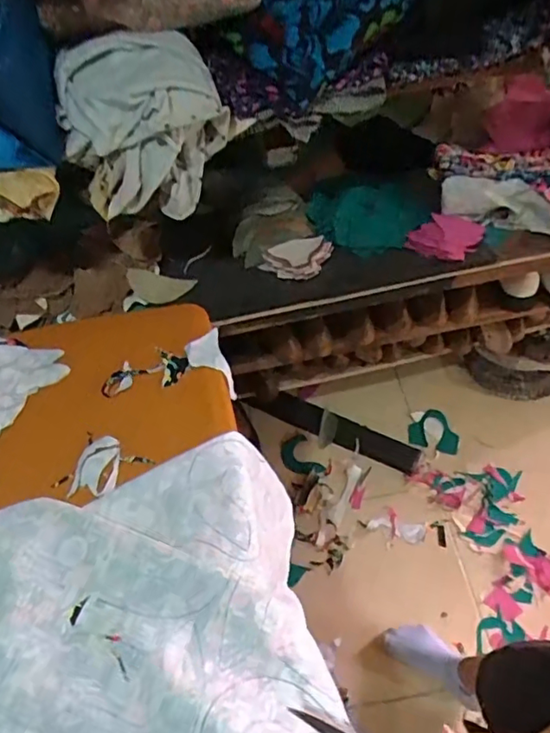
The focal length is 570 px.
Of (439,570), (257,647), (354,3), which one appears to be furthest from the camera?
(439,570)

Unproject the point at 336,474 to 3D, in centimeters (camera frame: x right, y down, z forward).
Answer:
(14.9, 26.0, 137.6)

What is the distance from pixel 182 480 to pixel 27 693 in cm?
22.1

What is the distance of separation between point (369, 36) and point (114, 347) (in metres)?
0.487

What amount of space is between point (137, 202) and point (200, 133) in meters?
0.115

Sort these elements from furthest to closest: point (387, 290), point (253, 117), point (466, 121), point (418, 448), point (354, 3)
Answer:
1. point (418, 448)
2. point (466, 121)
3. point (387, 290)
4. point (253, 117)
5. point (354, 3)

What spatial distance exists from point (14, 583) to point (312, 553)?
2.763 ft

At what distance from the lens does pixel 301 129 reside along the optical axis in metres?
0.731

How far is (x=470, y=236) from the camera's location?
2.978ft

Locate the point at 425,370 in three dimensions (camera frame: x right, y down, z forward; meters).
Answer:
(0.399, 0.010, 1.505)

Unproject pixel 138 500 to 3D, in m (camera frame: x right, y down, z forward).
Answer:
(-0.138, 0.136, 0.575)

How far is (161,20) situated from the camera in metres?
0.675

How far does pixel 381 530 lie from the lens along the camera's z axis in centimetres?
128.0

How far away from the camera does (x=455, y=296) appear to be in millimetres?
1075

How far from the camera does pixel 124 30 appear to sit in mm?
671

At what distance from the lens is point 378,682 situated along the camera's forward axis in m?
1.089

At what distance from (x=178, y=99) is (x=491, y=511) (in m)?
1.084

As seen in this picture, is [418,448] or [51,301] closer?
[51,301]

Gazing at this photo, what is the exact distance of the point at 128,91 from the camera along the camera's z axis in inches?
25.49

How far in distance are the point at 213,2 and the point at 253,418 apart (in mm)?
961

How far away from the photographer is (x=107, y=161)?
699 mm

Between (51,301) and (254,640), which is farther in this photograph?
(51,301)
